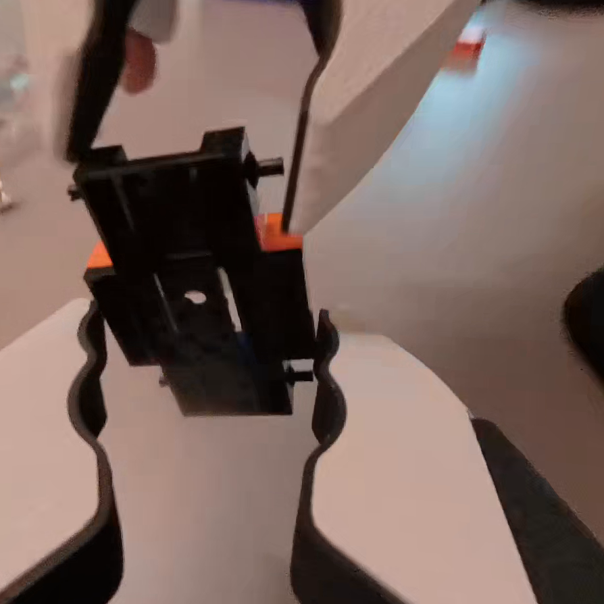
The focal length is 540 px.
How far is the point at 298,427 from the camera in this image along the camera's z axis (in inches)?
9.82

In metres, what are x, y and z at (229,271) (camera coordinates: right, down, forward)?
(-0.016, -0.005, 0.109)

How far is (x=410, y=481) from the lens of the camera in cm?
8.1

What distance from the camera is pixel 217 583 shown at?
19.6 cm

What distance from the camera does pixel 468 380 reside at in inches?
10.96

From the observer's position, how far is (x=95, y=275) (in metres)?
0.110

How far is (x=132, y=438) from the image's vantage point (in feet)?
0.772

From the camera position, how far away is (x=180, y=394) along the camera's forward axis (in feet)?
0.430

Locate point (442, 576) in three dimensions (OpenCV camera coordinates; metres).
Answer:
(0.016, 0.034, 0.067)

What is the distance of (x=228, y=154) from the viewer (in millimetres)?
96

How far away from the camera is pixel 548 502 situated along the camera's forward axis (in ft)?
0.266
